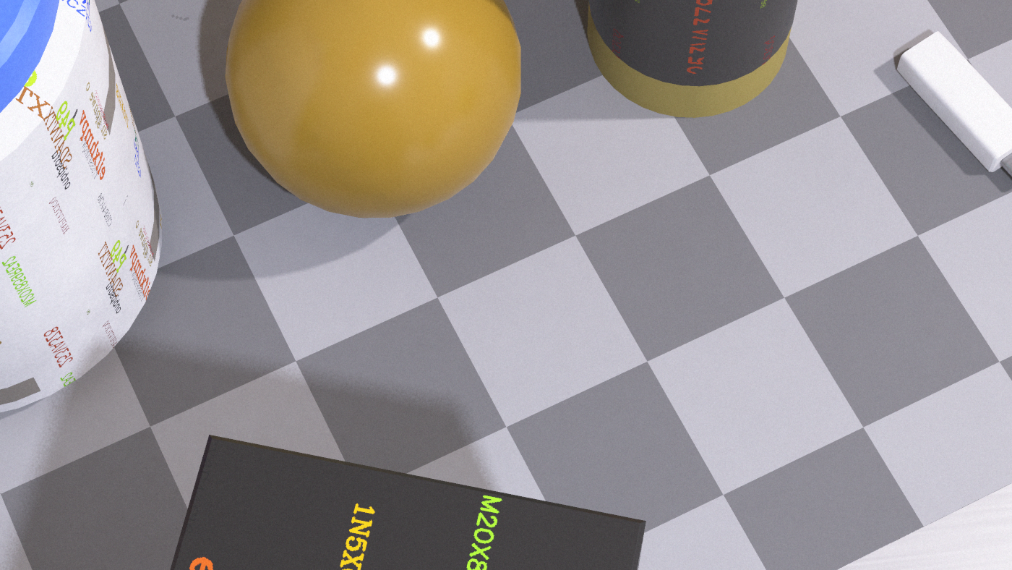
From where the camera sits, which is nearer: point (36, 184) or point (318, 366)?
point (36, 184)

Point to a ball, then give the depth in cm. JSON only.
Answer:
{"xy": [374, 97], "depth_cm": 44.8}

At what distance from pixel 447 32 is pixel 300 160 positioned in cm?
4.3

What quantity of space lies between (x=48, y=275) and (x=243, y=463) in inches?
5.12

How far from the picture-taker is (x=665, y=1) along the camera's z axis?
470 millimetres

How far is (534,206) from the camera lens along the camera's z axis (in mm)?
503

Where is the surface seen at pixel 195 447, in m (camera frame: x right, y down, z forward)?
(-0.070, 0.036, 0.478)

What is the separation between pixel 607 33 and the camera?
0.500 m

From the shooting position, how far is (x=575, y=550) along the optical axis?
1.032 ft

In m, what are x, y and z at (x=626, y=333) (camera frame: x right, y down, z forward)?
(0.028, 0.011, 0.489)

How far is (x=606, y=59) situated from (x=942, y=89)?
8.1 cm

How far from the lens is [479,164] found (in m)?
0.472

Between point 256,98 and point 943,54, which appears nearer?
point 256,98

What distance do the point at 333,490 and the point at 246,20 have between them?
0.172m

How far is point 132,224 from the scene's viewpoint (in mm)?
462

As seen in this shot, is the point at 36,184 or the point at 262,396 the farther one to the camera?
the point at 262,396

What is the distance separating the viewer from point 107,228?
1.467 ft

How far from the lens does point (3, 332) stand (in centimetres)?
44.3
